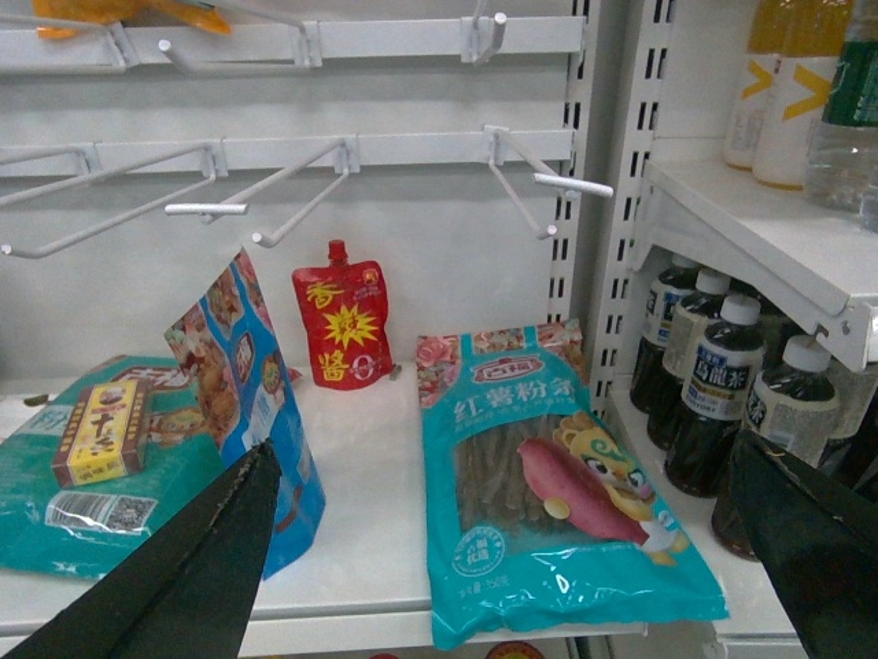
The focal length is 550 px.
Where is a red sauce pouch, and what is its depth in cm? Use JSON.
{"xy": [345, 331], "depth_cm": 62.2}
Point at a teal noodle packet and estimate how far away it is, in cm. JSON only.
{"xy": [549, 510], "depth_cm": 42.4}
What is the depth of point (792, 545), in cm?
8.5
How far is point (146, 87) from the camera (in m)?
0.528
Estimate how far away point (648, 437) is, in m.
0.647
